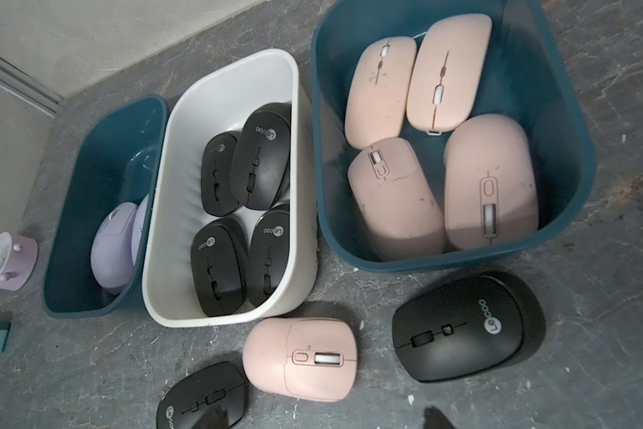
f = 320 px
how long the black mouse is?
1: 62mm
2: 185mm
3: 128mm
4: 89mm
4
Along the viewing direction, how far away is the black mouse?
1: 393mm
2: 203mm
2
